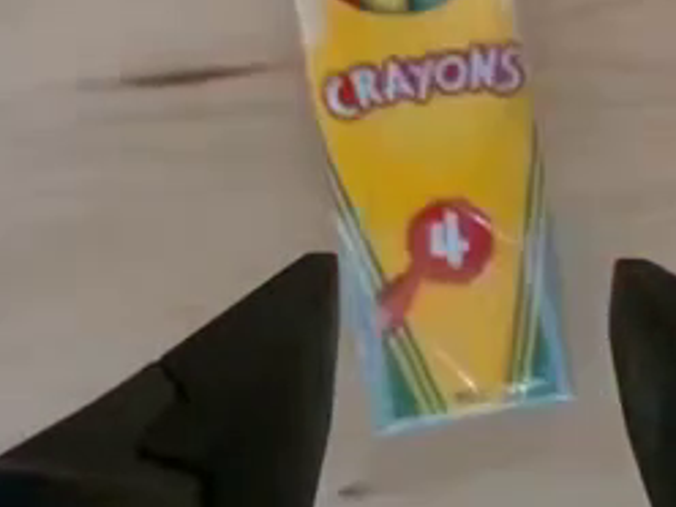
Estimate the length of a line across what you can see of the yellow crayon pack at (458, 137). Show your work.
Physical size ≈ 3.5 cm
Edge pixels: (327, 160), (534, 125)
Size in the image = √((534 - 327)² + (160 - 125)²) = 210 px
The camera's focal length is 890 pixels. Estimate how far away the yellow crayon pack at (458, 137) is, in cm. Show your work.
Distance from the camera = focal length × physical size / size in the image = 890 × 3.5 / 210 = 14.8 cm
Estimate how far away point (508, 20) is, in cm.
14.4
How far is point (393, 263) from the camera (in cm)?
14.9
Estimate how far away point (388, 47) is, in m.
0.14
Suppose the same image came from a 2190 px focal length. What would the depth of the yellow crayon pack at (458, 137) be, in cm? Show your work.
Distance from the camera = focal length × physical size / size in the image = 2190 × 3.5 / 210 = 36.5 cm
